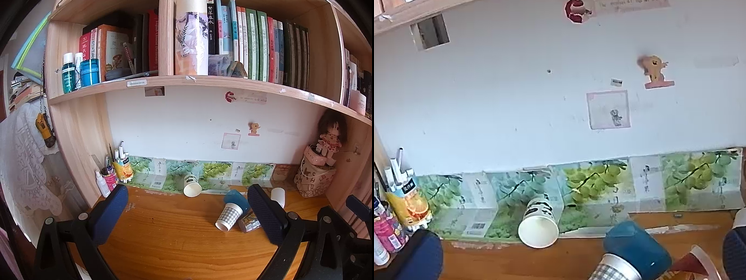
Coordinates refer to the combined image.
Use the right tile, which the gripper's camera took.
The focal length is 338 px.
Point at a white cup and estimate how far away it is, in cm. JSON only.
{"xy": [539, 222], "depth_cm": 59.5}
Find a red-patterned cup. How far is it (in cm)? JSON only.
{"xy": [701, 269], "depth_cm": 39.9}
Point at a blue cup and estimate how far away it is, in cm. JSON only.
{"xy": [636, 246], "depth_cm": 48.9}
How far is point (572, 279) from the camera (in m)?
0.52
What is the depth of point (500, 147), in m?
0.67
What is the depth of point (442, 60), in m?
0.60
